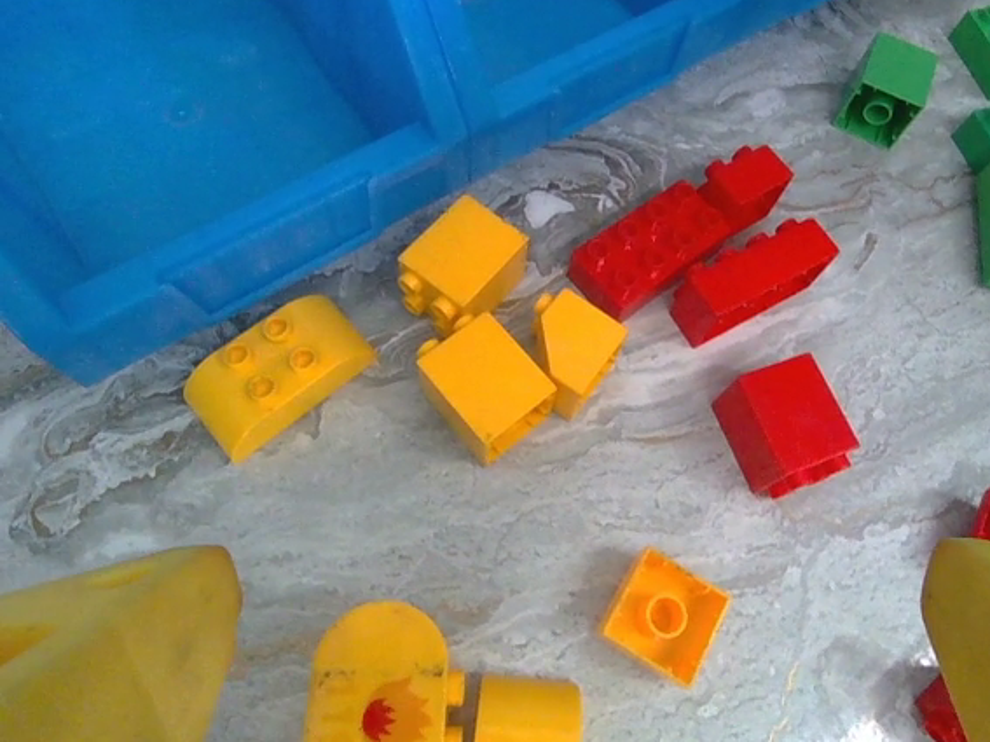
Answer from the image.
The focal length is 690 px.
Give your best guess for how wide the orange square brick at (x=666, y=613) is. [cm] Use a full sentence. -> To fit around the orange square brick at (x=666, y=613), the fingers should spread 3cm.
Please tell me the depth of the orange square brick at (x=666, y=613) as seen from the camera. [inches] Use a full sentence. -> The orange square brick at (x=666, y=613) lies at roughly 9in from the camera.
